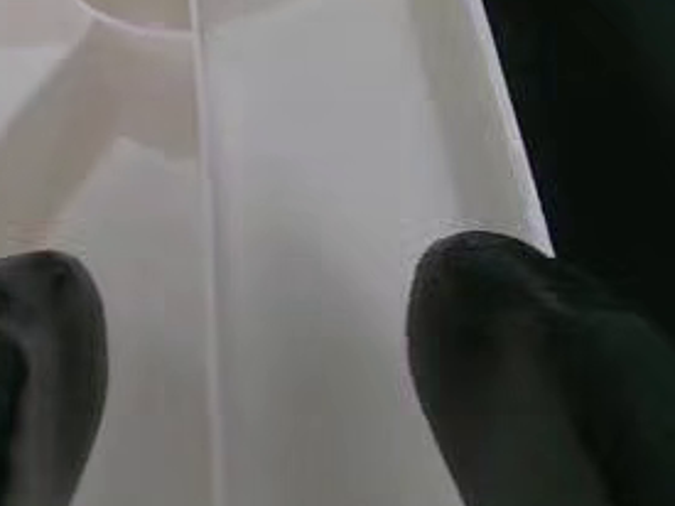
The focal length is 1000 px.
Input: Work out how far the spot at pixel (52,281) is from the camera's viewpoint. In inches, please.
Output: 3.4 inches
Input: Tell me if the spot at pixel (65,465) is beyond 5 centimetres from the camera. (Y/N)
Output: Y
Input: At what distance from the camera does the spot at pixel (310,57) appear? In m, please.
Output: 0.178 metres
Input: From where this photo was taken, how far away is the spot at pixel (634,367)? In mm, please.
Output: 73 millimetres
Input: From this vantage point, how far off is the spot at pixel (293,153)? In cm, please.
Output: 16.5 centimetres
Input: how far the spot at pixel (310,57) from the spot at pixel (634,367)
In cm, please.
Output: 11.6 centimetres
